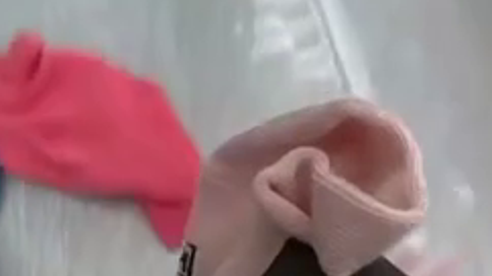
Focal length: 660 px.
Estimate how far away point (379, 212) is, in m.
0.09
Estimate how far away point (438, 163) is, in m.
0.33
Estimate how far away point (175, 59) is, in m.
0.34
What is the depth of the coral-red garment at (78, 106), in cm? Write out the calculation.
Real span: about 6.9 cm
Opposite edges: (43, 183), (101, 58)
Span in pixels = sqrt((101 - 43)^2 + (183 - 58)^2) = 138 px
Distance = focal length * real span / span in pixels = 660 * 6.9 / 138 = 33.0 cm
